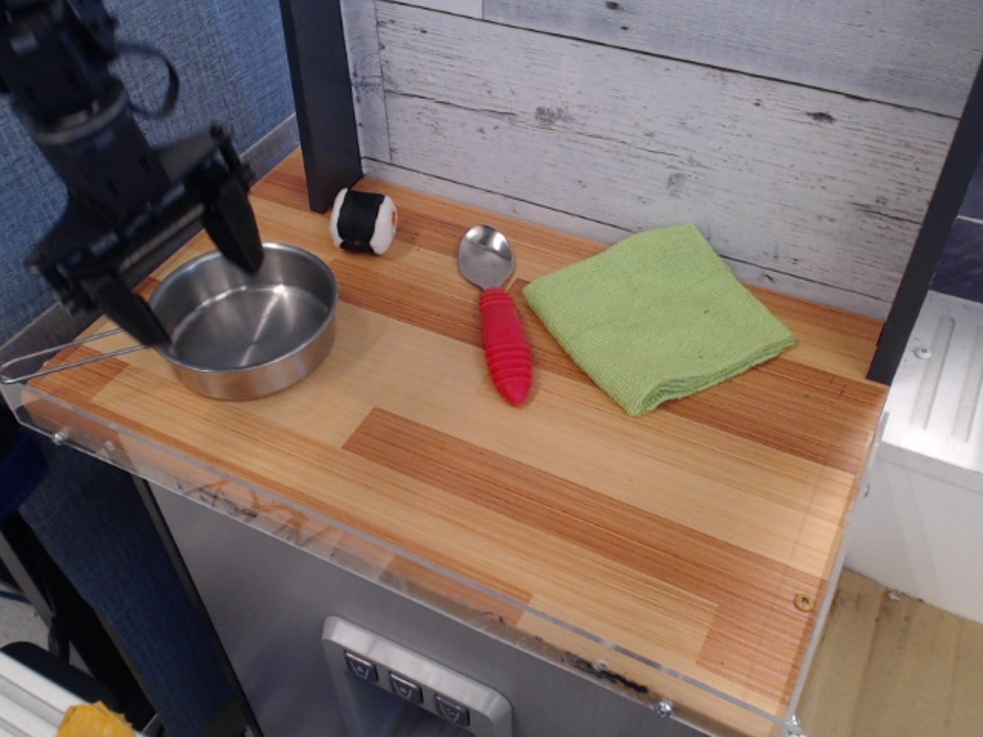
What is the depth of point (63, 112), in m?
0.34
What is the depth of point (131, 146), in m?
0.37
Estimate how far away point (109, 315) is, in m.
0.39
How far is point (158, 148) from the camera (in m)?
0.41
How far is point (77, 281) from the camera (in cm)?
38.7
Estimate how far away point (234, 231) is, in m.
0.42
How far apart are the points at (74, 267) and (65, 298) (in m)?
0.01
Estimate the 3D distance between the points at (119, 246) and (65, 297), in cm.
3.1
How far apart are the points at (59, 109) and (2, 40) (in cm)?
2.9
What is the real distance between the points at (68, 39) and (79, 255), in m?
0.09
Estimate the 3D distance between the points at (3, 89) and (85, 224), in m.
0.06
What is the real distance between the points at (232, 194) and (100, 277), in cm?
6.6
